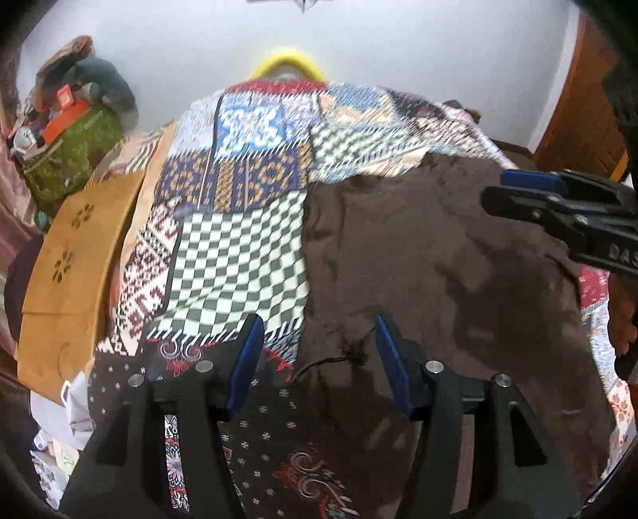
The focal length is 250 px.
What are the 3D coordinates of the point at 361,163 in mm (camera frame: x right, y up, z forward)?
(63, 143, 354)

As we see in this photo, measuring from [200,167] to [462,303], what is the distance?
1.363ft

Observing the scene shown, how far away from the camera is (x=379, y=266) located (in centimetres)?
20.1

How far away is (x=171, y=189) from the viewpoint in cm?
33.0

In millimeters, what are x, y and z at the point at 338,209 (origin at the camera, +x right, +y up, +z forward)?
(17, 46, 236)

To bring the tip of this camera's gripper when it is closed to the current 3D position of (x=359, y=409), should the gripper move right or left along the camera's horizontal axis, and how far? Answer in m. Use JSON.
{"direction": "right", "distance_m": 0.025}

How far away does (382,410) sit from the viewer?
0.431ft

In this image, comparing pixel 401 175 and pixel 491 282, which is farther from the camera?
pixel 401 175

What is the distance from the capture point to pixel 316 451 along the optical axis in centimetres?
13.3

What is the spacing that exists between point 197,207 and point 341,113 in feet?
1.154

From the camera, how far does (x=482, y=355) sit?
146 mm

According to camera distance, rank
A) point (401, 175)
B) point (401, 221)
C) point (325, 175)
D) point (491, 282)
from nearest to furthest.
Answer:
point (491, 282), point (401, 221), point (401, 175), point (325, 175)

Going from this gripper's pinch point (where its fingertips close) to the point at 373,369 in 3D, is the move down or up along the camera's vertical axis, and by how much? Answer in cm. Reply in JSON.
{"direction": "down", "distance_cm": 4.1}

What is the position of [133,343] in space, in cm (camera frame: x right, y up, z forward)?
(-18.7, -8.6, 17.9)

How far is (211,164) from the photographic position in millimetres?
370

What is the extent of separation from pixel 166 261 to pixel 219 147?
0.239 m

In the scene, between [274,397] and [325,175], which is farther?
[325,175]

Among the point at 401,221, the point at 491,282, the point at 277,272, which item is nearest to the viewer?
the point at 491,282

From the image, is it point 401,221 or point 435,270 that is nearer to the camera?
point 435,270

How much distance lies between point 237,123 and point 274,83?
0.626ft

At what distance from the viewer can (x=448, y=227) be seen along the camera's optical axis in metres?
0.223

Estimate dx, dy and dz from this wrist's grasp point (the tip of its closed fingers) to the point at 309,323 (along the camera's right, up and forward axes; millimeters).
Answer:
(-8, -15, 48)

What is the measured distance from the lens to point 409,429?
11.9 cm

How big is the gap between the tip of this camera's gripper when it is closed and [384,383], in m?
0.066

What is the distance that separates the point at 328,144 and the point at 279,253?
21.9 centimetres

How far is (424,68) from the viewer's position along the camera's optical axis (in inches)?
39.75

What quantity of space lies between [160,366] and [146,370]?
0.64 inches
